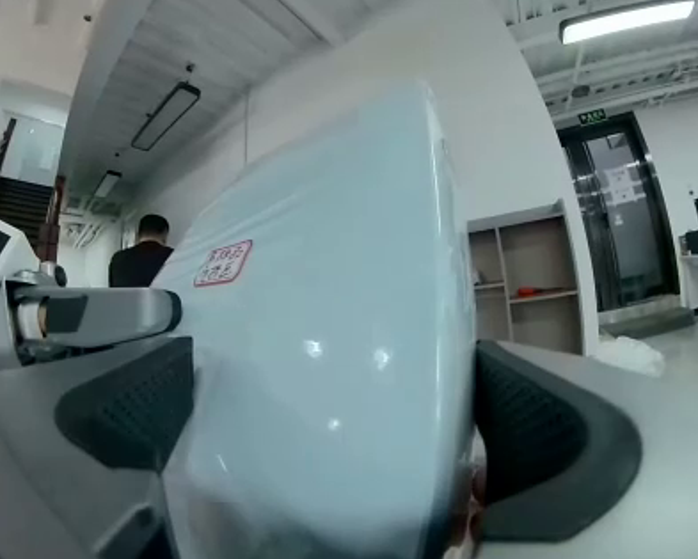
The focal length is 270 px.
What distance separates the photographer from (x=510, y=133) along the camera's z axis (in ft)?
3.166

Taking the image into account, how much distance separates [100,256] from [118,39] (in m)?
6.050

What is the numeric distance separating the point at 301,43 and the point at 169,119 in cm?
128.2

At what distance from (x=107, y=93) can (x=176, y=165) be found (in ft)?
3.932

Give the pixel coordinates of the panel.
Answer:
(318, 405)

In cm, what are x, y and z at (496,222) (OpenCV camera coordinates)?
(58.2, -20.2, 97.0)

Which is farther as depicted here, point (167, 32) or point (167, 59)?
point (167, 59)

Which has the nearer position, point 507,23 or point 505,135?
point 505,135

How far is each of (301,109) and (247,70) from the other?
2.508 feet

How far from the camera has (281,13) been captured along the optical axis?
120.9cm

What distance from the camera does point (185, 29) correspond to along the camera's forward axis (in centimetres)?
115.8

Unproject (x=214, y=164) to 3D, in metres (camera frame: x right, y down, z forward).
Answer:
(-1.282, -1.045, 2.181)

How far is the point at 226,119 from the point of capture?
2.094 metres

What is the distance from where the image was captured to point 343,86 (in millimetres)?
1396

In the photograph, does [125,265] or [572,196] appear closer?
[572,196]

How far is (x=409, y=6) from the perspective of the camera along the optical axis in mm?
1101

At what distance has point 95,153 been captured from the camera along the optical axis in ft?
7.793

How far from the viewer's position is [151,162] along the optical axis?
113.95 inches
